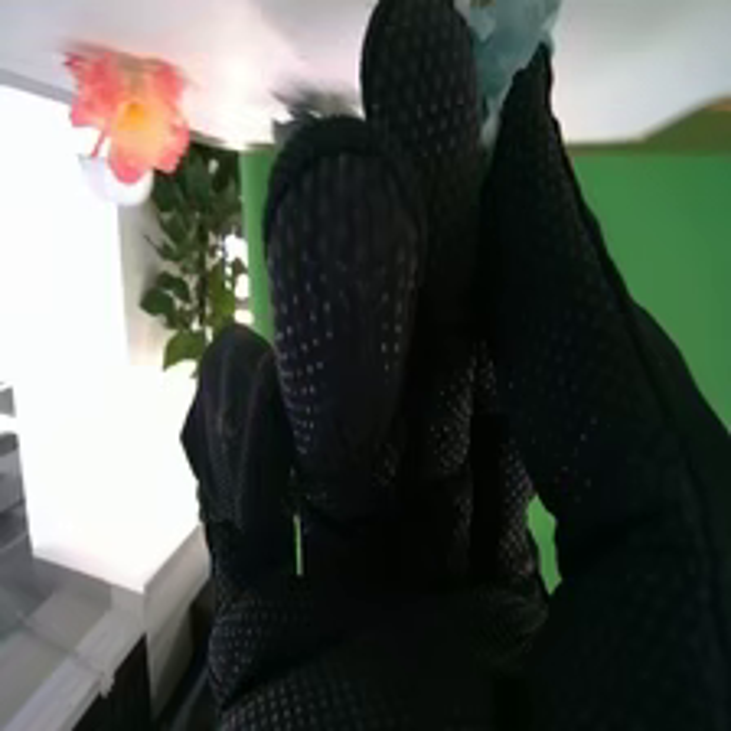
Question: If I'm looking through this camera, how far away is point (145, 615)?
(A) 2.62 metres (B) 1.68 metres
Answer: A

Question: If I'm looking through this camera, how far away is point (187, 354)?
(A) 1.50 metres (B) 2.67 metres
Answer: B

Question: If I'm looking through this camera, how far away is point (174, 556)?
(A) 2.84 metres (B) 5.72 metres
Answer: A

Question: If I'm looking through this camera, how far away is point (106, 461)?
(A) 2.61 metres (B) 0.63 metres (C) 5.30 metres (D) 1.28 metres
Answer: A

